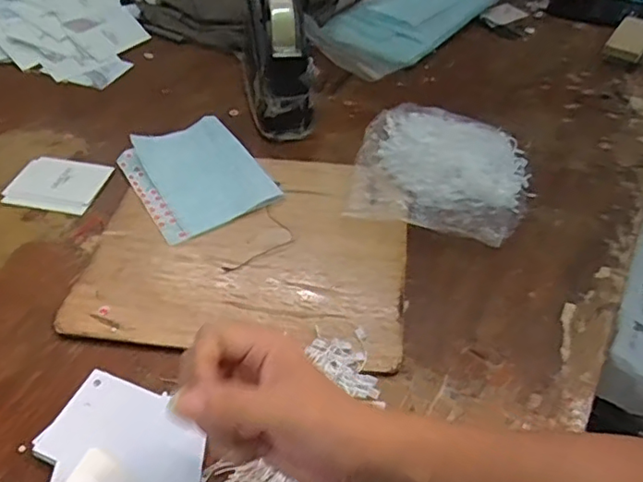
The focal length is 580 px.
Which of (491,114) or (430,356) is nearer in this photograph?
(430,356)

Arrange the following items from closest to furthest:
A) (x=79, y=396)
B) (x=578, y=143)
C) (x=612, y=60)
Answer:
1. (x=79, y=396)
2. (x=578, y=143)
3. (x=612, y=60)

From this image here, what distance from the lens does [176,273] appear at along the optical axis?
1.705ft

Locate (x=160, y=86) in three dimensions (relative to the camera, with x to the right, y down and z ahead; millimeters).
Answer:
(-205, -197, 737)

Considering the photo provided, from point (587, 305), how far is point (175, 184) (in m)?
0.406

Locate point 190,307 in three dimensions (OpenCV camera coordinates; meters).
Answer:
(-0.111, 0.057, 0.491)

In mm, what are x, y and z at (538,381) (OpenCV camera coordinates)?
(168, 109, 453)

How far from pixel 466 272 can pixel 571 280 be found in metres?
0.092

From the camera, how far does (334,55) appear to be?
0.754 m

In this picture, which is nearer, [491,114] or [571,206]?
[571,206]

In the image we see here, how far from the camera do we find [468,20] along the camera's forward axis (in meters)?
0.846

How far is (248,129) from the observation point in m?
0.671

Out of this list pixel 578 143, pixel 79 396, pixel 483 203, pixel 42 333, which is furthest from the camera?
pixel 578 143

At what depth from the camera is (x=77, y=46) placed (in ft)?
2.545

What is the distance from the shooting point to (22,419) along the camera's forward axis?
43.1 cm

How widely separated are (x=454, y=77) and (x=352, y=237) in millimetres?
322

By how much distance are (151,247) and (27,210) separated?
145 millimetres

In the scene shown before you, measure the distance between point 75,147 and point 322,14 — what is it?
399mm

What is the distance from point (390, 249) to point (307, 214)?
0.089m

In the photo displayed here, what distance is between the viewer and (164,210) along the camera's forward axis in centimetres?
57.3

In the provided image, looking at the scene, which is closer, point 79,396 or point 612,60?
point 79,396

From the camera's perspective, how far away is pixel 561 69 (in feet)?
2.557

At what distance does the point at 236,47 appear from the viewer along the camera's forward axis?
76.8 centimetres
